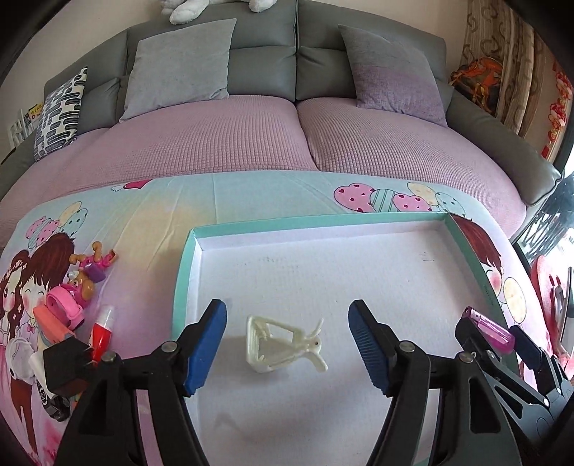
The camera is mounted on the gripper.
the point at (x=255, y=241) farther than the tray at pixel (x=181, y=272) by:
1.9 inches
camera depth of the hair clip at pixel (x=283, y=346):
4.4 inches
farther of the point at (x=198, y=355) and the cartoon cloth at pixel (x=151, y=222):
the cartoon cloth at pixel (x=151, y=222)
